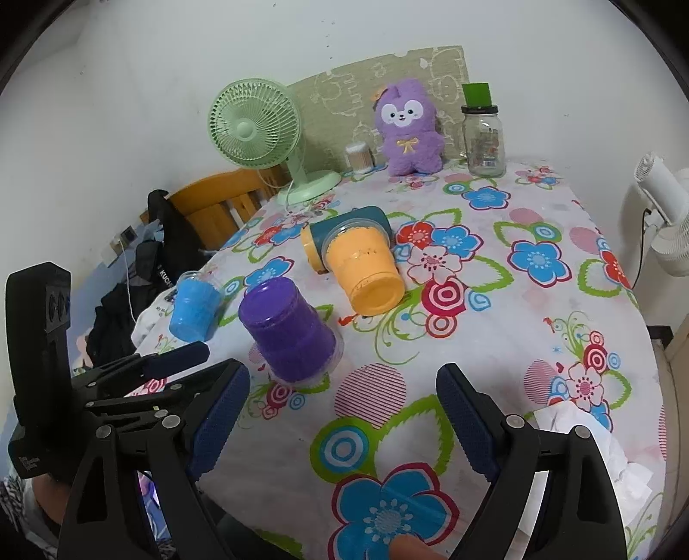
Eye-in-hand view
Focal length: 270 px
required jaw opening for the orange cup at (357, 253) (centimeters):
5.9
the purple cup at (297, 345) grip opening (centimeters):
5.6
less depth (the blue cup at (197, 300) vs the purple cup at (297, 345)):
purple cup
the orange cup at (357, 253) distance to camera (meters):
0.249
